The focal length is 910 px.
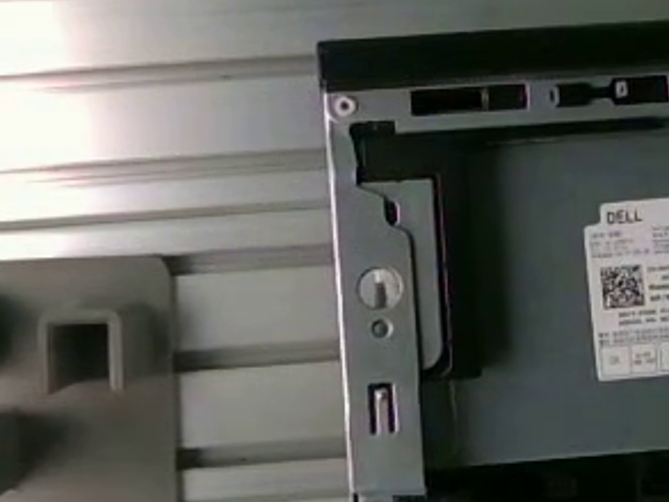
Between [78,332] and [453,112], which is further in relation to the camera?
[78,332]

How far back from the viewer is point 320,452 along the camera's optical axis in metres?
0.377

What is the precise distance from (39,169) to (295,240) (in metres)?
0.110

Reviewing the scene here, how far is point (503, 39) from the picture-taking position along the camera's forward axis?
205 millimetres

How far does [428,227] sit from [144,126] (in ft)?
0.674

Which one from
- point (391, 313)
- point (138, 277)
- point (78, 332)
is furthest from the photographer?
point (138, 277)

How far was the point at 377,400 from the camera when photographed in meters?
0.203

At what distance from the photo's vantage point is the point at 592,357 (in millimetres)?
216

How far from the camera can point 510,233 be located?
8.48 inches

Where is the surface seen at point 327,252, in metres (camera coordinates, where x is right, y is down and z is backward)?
(-0.002, 0.000, -0.376)

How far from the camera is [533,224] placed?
0.216 meters

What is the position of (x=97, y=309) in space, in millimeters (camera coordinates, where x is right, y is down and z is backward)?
(-87, 21, -340)

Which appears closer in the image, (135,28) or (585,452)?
(585,452)

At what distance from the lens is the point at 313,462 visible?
1.237ft

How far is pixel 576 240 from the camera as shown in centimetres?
21.6

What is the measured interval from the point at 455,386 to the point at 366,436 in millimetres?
27

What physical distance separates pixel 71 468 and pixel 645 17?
0.990ft

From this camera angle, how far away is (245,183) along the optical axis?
37.6 cm

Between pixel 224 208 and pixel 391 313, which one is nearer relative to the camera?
pixel 391 313

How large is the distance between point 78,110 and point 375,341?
224 millimetres

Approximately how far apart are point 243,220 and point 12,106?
0.352 feet

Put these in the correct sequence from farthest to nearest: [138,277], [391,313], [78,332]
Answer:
[138,277], [78,332], [391,313]

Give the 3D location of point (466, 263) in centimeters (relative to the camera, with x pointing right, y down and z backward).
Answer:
(3.1, 0.3, -21.0)
